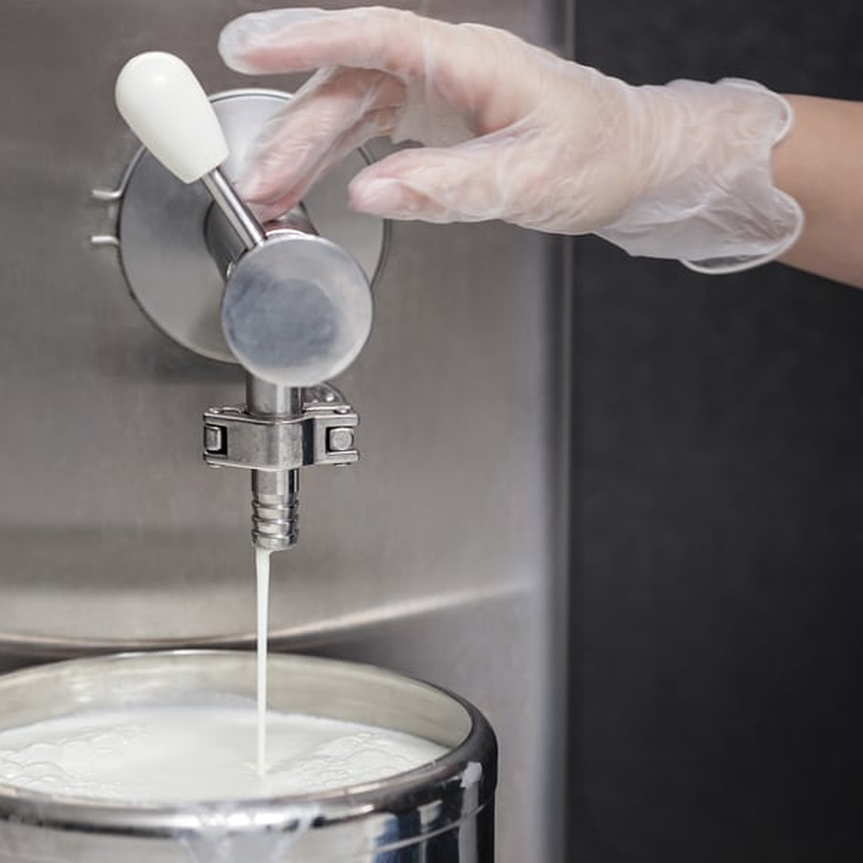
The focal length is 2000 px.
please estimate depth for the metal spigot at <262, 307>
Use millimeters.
About 784 millimeters.

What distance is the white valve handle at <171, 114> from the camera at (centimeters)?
About 81.8 centimeters.

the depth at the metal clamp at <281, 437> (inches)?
About 34.8 inches.

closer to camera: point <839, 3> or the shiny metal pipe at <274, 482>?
The shiny metal pipe at <274, 482>.

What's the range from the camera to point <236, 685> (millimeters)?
About 981 millimeters.

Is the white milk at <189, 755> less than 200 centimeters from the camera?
Yes.

